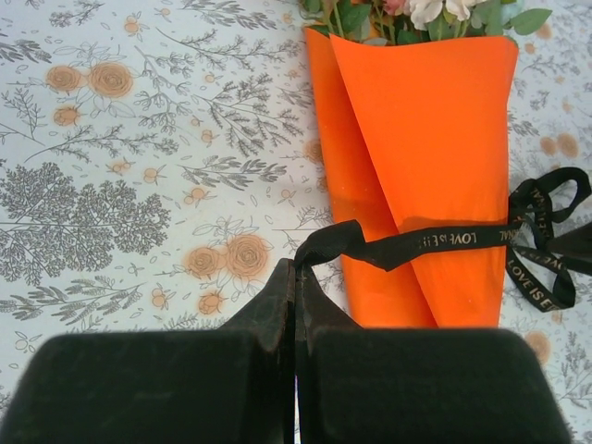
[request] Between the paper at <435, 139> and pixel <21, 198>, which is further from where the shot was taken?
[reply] Farther: the paper at <435, 139>
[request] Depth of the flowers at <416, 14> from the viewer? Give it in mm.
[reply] Roughly 419 mm from the viewpoint.
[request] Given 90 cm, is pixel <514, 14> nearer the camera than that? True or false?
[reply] true
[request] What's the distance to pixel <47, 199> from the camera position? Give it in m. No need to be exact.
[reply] About 0.32 m.
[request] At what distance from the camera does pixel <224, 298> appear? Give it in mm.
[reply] About 340 mm.
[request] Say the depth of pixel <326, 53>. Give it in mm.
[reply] Estimated at 400 mm.
